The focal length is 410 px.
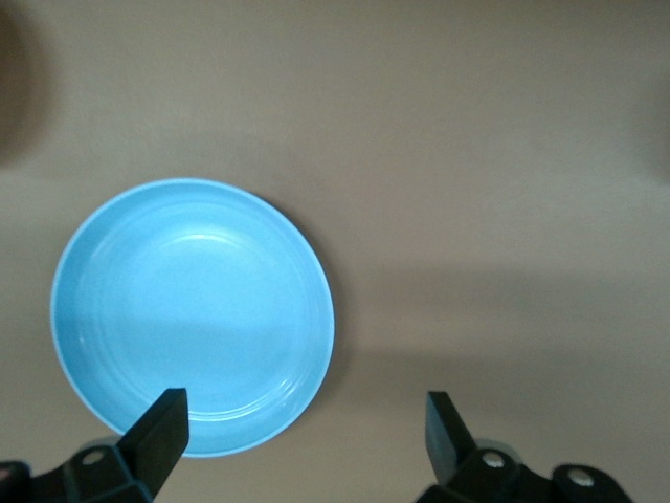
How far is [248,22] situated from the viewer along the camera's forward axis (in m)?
0.281

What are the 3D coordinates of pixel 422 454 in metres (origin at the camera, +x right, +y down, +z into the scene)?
(0.066, 0.156, 0.312)

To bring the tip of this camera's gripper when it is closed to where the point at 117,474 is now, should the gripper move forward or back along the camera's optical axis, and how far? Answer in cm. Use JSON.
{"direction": "back", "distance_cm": 6.5}

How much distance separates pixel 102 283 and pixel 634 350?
39.6 cm

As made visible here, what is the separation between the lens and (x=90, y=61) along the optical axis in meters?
0.286

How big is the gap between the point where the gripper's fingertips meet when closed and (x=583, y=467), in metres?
0.097

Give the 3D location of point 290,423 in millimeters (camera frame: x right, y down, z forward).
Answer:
(-33, 121, 286)

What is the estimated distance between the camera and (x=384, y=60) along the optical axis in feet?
0.923

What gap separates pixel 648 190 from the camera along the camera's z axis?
28.6 centimetres

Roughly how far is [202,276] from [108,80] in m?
0.155

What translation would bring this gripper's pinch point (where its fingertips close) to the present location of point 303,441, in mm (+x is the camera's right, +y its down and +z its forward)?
(-16, 87, 150)

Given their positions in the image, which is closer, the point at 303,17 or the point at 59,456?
the point at 303,17

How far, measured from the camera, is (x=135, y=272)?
0.972 feet

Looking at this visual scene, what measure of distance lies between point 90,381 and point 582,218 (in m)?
0.377

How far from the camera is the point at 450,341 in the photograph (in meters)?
0.301

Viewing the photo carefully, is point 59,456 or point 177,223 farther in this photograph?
point 59,456

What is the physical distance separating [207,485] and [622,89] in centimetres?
42.7

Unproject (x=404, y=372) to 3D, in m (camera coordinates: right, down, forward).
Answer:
(0.050, 0.090, 0.305)

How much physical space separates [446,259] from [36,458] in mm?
358

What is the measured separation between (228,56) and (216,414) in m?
0.262

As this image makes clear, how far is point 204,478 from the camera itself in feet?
1.047

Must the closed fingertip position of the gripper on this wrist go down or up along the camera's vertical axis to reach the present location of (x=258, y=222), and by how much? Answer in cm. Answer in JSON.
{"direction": "up", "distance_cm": 8.1}

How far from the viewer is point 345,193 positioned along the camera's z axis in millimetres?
292

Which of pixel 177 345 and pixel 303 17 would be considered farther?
pixel 177 345

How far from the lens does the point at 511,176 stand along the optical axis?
28.8 cm
